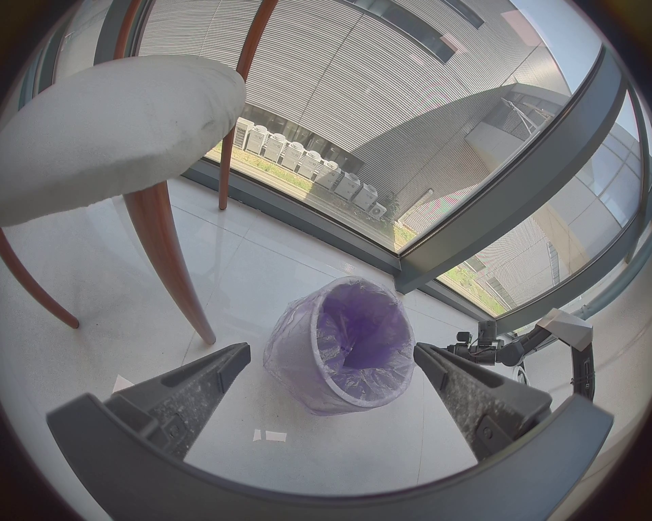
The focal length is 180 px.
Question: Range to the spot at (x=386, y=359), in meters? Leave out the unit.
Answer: 0.299

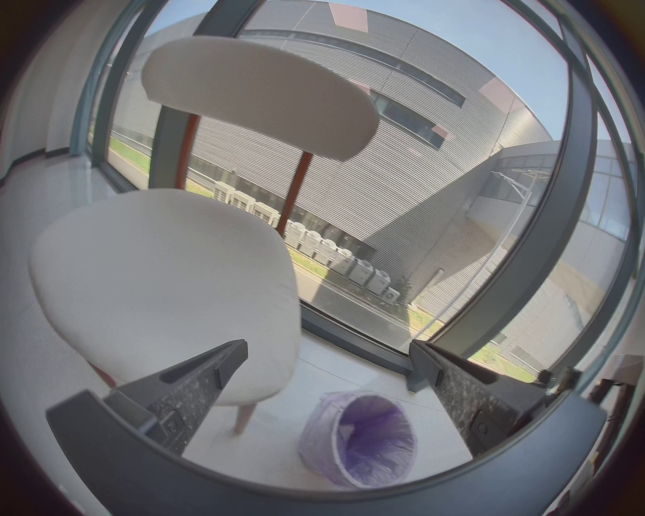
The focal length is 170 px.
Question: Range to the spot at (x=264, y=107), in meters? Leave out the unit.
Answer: 0.247

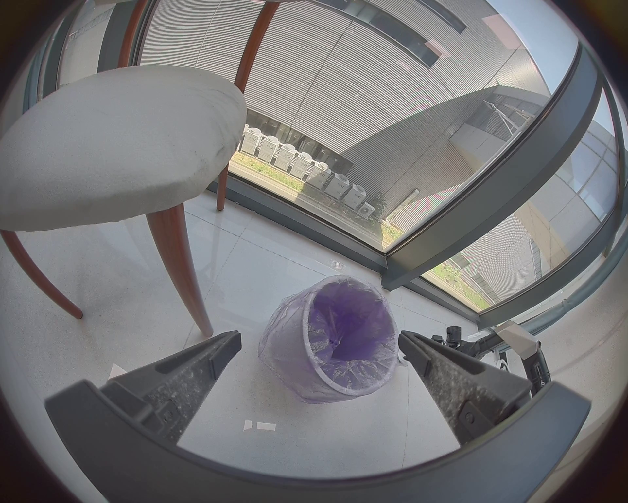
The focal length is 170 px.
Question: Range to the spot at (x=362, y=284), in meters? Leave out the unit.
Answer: 0.350

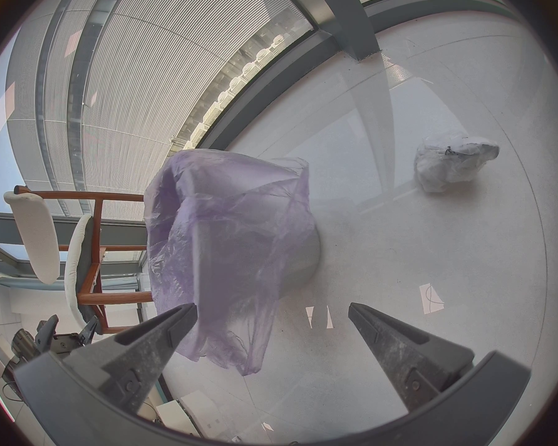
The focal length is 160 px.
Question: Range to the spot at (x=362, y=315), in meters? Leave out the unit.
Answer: 0.075

